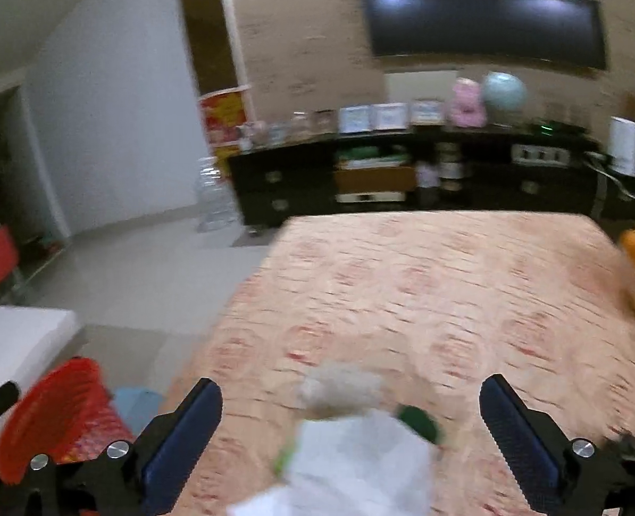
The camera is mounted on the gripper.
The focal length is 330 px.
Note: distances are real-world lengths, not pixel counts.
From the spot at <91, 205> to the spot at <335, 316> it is 3.2 m.
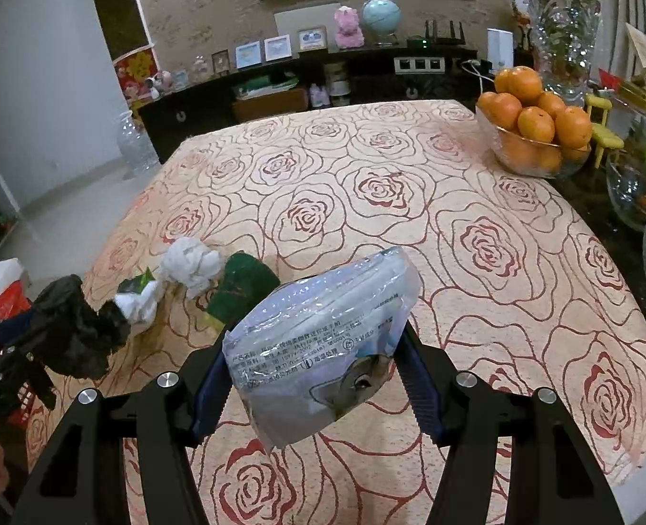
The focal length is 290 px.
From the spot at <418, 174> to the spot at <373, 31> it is 1.2 m.
